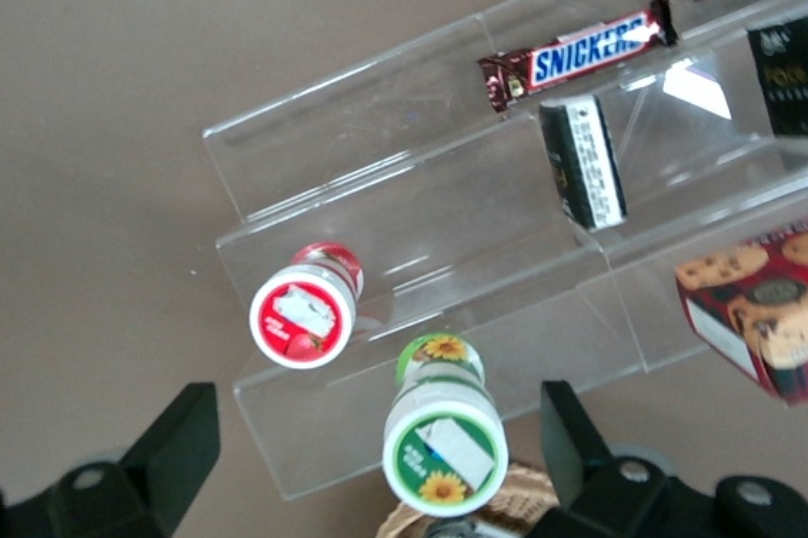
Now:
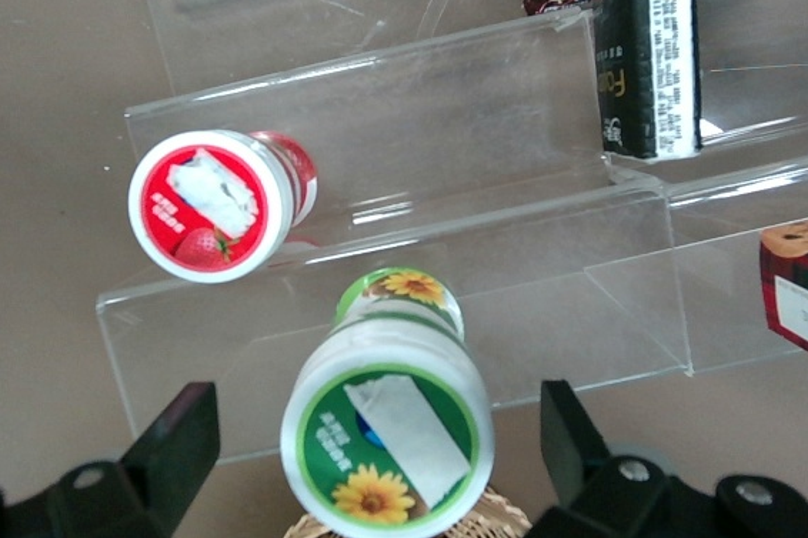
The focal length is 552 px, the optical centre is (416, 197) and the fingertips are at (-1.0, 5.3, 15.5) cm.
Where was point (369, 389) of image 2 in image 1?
[429, 429]
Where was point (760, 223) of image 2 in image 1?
[674, 262]
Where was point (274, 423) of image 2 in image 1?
[365, 451]
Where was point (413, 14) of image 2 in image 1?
[408, 121]
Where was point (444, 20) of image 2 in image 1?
[433, 119]
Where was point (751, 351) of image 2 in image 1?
[687, 346]
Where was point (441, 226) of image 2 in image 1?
[456, 299]
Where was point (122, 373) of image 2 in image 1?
[258, 434]
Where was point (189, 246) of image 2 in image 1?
[294, 347]
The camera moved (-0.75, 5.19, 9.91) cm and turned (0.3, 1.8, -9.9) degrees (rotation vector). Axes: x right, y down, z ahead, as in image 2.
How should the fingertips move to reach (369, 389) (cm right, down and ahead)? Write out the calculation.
Match in image 1: (429, 429)
Lens distortion: small
Without the rotation = (429, 429) rotated by (-0.3, -1.8, 9.9) degrees = (371, 430)
Disparity in y = 430 - 389 = 41 px
Pixels from centre = 430 - 197 = 233 px
Depth = (focal length · move down - pixels from centre · move ahead) / disparity = (552 · 5.19 - 233 · 9.91) / 41 = (2864.88 - 2309.03) / 41 = 555.85 / 41 = 13.6 cm
Right of the camera = (x - centre x) · depth / focal length = (369 - 416) · 13.6 / 552 = -1.2 cm
Down from the camera = (y - centre y) · depth / focal length = (389 - 197) · 13.6 / 552 = 4.7 cm
From the fingertips = (right, down, depth) - fingertips = (-1.2, 4.7, 13.6) - (-1.0, 5.3, 15.5) = (-0.2, -0.6, -1.9) cm
Between the fingers? yes
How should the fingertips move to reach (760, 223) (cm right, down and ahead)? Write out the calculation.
Match in image 1: (674, 262)
Lens distortion: small
Without the rotation = (674, 262) rotated by (-0.3, -1.8, 9.9) degrees = (638, 305)
Disparity in x = 638 - 760 = -122 px
Pixels from centre = 638 - 416 = 222 px
Depth = (focal length · move right - pixels from centre · move ahead) / disparity = (552 · (-0.75) - 222 · 9.91) / (-122) = (-414 - 2200.02) / (-122) = -2614.02 / (-122) = 21.4 cm
Right of the camera ≈ 13.5 cm
Down from the camera ≈ 1.0 cm
From the fingertips = (right, down, depth) - fingertips = (13.5, 1.0, 21.4) - (-1.0, 5.3, 15.5) = (14.5, -4.3, 5.9) cm
Between the fingers? no
